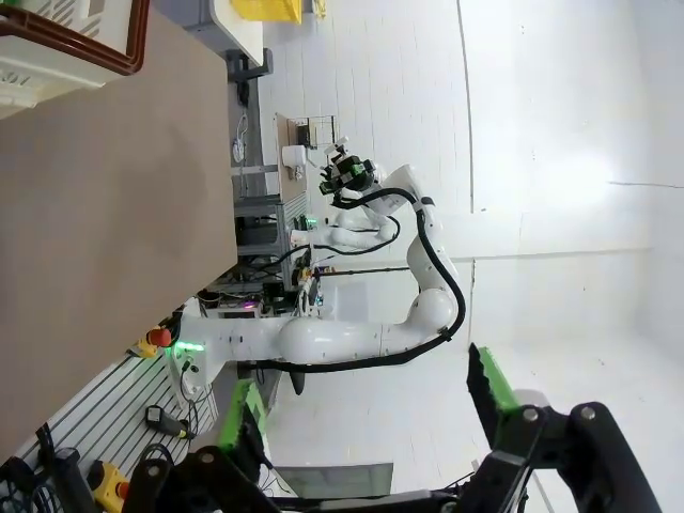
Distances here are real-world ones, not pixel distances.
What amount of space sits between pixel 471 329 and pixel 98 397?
4.47 m

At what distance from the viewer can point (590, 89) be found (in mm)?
3568

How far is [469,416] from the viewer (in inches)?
132.82

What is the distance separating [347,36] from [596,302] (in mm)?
4423

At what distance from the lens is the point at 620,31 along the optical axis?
10.633 feet

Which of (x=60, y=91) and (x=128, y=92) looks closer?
(x=60, y=91)

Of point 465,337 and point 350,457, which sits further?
point 465,337

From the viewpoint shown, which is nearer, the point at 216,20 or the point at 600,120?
the point at 216,20

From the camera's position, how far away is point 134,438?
2.305 feet

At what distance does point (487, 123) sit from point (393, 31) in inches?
58.00

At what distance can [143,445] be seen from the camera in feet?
2.41

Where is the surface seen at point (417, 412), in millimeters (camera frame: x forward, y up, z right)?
(3648, -1481, 750)

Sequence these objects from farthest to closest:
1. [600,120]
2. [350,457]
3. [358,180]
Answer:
[600,120] → [350,457] → [358,180]

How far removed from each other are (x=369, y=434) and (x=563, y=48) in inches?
186.56

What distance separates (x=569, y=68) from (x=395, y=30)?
6.809 ft

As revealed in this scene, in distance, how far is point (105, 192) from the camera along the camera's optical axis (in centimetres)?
48.8

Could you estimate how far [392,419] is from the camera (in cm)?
358.8

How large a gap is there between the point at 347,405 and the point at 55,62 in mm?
4067

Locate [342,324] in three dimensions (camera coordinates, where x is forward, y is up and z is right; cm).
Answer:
(91.7, -14.3, 0.0)

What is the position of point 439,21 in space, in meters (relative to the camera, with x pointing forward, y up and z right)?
(3.654, 2.711, 1.089)

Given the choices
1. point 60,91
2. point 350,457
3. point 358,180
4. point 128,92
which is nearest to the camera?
point 60,91

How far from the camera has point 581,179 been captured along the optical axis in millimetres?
3869

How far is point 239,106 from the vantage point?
3.83 metres
